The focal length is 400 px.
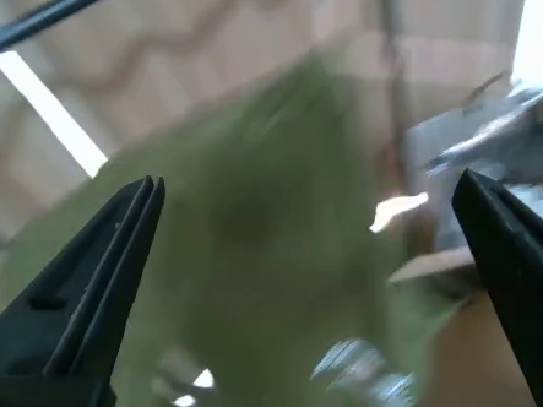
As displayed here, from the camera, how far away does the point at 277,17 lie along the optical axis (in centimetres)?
81.8

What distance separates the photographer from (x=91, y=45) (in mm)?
663

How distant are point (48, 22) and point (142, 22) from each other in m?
0.25

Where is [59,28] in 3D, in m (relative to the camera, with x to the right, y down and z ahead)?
(-0.330, -0.272, 0.633)

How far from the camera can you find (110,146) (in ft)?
2.35

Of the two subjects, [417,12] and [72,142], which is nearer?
[72,142]

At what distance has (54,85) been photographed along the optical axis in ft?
2.06

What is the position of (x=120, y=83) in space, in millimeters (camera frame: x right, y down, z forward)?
(-270, -215, 729)

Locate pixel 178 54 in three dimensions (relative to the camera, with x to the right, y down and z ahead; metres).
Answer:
(-0.170, -0.272, 0.741)

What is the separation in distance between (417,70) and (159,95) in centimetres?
74.4

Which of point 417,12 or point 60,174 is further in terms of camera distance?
point 417,12

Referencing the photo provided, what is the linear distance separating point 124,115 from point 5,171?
0.741 ft

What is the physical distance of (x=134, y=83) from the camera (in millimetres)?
729

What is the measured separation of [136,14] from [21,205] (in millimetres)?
405

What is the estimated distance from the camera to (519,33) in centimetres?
128.7

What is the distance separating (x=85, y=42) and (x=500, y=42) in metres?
1.24

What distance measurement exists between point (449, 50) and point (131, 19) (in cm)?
91.3

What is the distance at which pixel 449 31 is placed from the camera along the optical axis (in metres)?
1.12

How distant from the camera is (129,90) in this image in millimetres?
737

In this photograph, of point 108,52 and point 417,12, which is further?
point 417,12

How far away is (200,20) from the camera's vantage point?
731 mm
